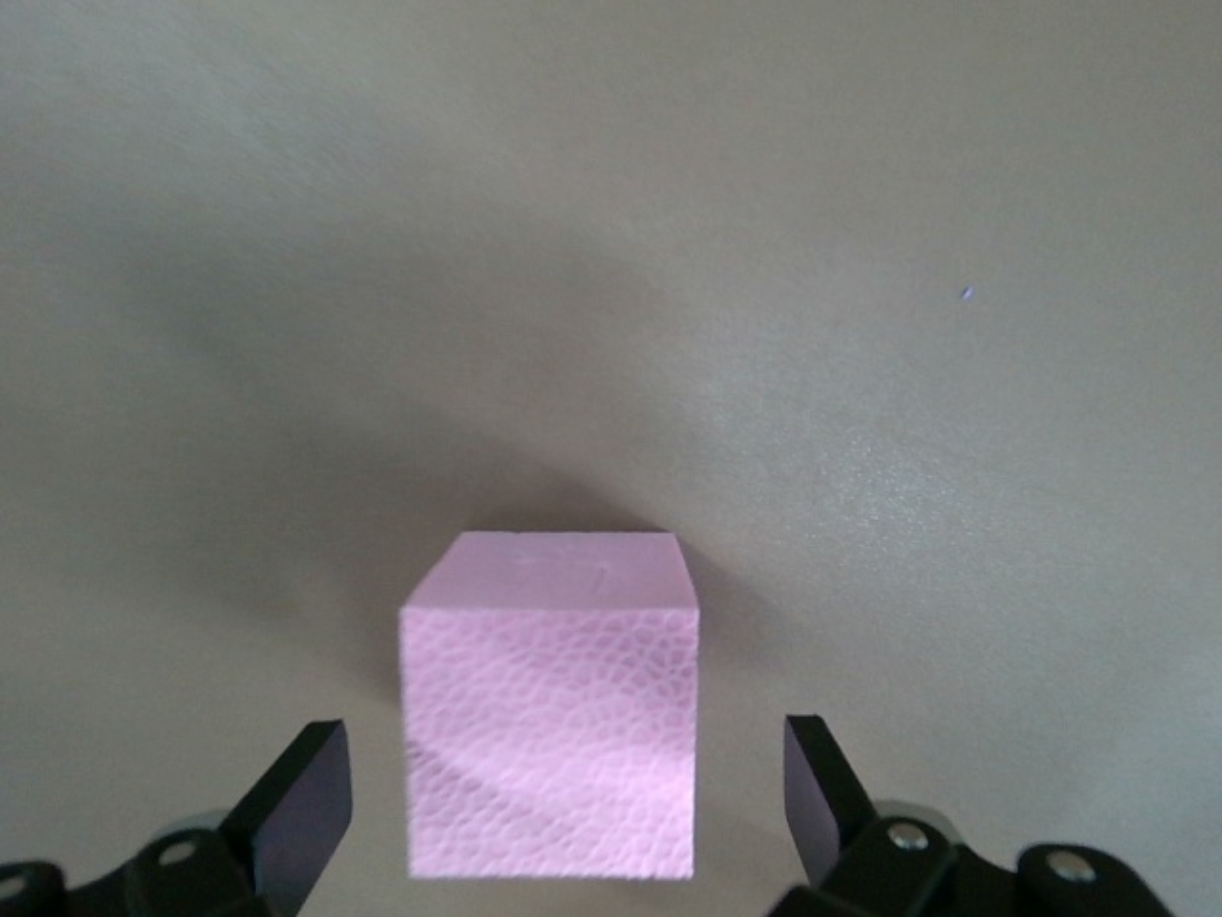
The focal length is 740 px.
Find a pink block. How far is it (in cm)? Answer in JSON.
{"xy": [548, 644], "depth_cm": 14.6}
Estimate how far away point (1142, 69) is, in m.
0.189
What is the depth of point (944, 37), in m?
0.188
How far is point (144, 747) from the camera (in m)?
0.213
